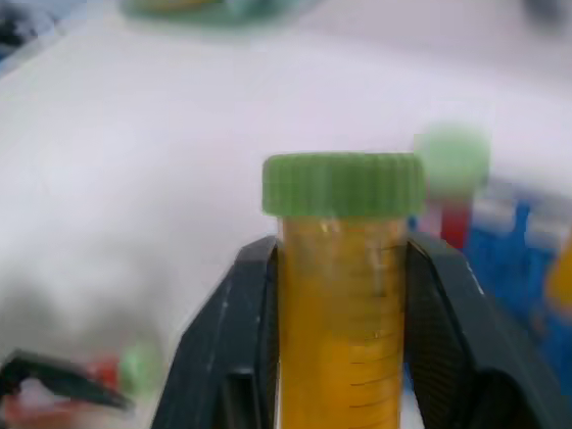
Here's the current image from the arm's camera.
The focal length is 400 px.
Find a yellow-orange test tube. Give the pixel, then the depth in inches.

340,328, 3.2 inches

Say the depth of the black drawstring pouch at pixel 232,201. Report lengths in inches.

not in frame

